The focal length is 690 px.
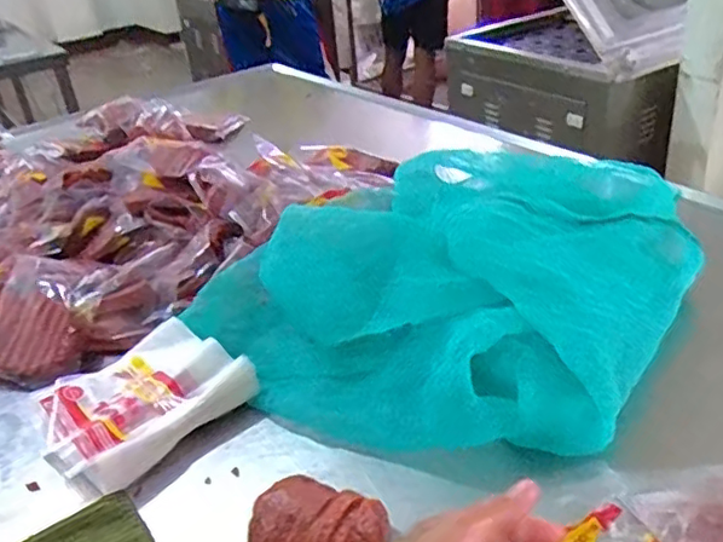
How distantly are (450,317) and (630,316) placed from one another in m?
0.202

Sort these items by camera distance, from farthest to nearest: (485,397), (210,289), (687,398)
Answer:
(210,289) → (687,398) → (485,397)

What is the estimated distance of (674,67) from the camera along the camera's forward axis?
1759 mm

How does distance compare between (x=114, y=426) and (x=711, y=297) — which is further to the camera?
(x=711, y=297)

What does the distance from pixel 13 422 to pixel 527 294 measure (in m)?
0.563

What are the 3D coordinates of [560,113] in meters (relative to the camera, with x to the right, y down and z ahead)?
(0.565, -0.448, 1.959)

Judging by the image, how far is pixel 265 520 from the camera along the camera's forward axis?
1.806ft

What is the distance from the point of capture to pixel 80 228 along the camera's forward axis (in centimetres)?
99.8

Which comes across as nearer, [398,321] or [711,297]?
[398,321]

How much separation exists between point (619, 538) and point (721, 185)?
5.041 ft

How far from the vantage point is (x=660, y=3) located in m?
1.780

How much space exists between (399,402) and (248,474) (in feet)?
0.519

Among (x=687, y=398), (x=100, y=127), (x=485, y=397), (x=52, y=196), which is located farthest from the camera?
(x=100, y=127)

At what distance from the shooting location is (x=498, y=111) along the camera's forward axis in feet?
7.221

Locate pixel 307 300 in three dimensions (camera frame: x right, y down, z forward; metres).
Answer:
(-0.058, 0.032, 0.744)

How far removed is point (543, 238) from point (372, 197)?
227 millimetres

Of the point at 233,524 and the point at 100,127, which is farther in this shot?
the point at 100,127

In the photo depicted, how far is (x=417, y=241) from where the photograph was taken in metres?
0.773

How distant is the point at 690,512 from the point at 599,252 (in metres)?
0.312

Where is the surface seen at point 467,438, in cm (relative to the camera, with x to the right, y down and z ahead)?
(9.6, 15.2, 62.3)

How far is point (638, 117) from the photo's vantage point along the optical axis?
5.921ft

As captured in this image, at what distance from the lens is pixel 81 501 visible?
0.645 meters

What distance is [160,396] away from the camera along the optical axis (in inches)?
28.06
